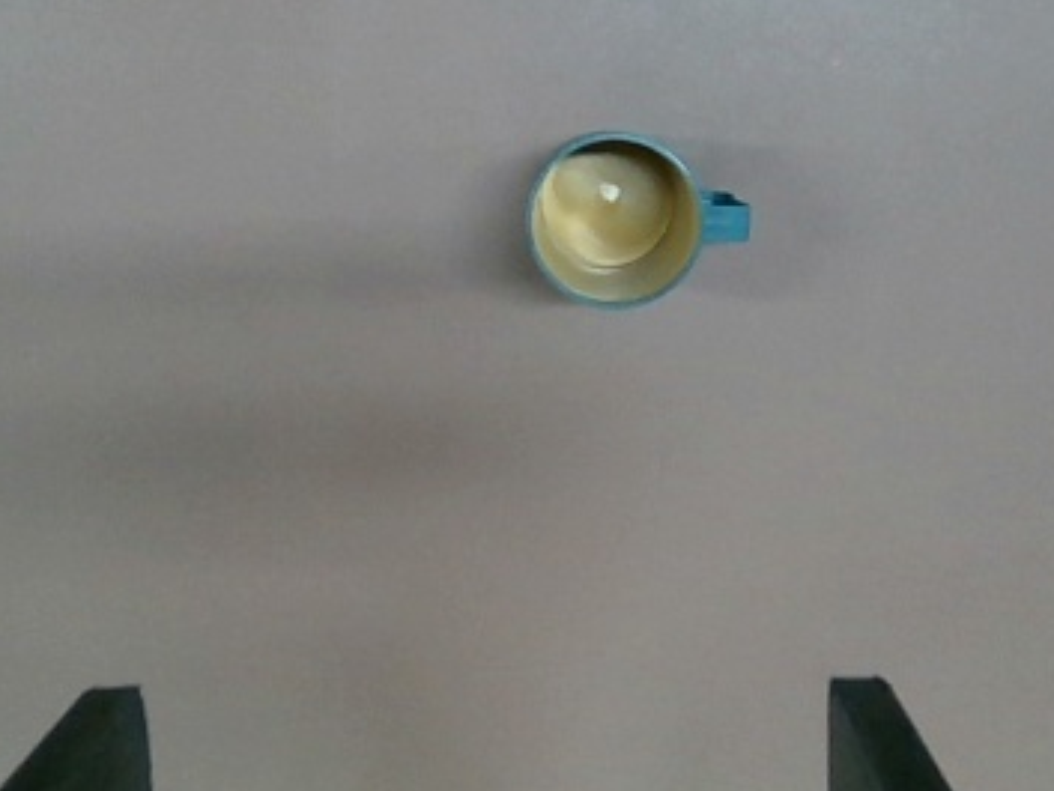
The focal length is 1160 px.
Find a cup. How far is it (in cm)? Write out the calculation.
Location: (622, 219)
Endpoints: (543, 167), (685, 272)
Size in pixels = √((685 − 543)² + (272 − 167)²) = 177 px
True size ≈ 9.6 cm
Depth = focal length × true size / size in pixels = 1160 × 9.6 / 177 = 62.9 cm
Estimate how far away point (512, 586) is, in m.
0.667
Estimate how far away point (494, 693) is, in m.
0.679
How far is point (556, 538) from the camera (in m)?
0.661
